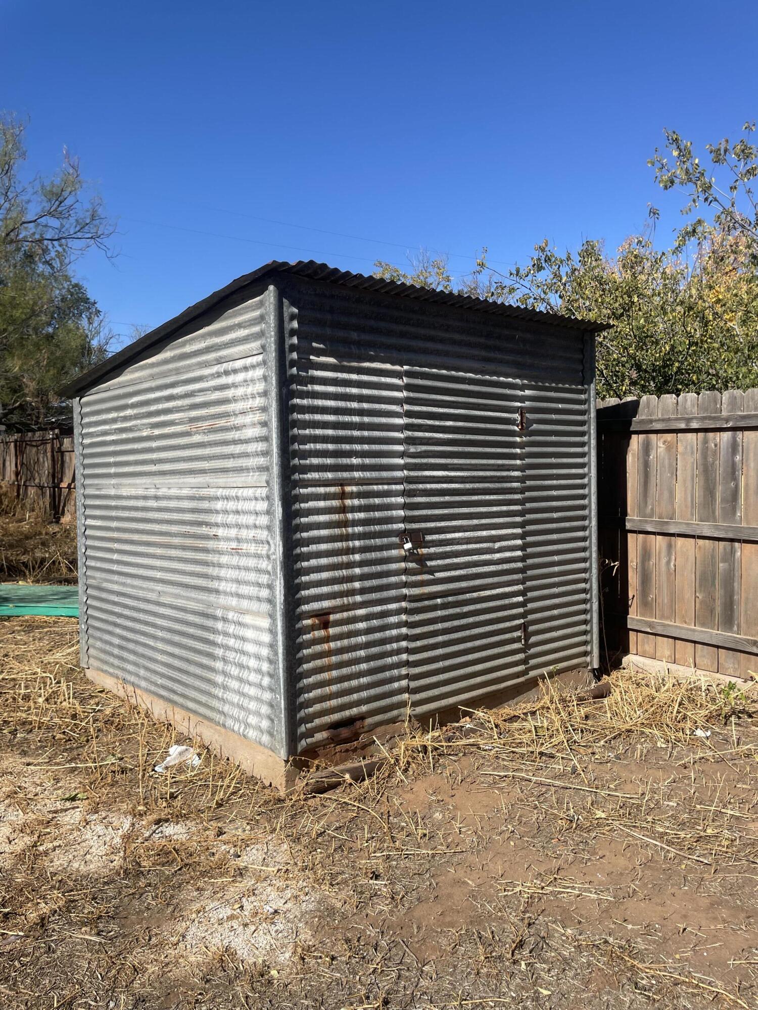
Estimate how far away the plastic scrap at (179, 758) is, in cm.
379.0
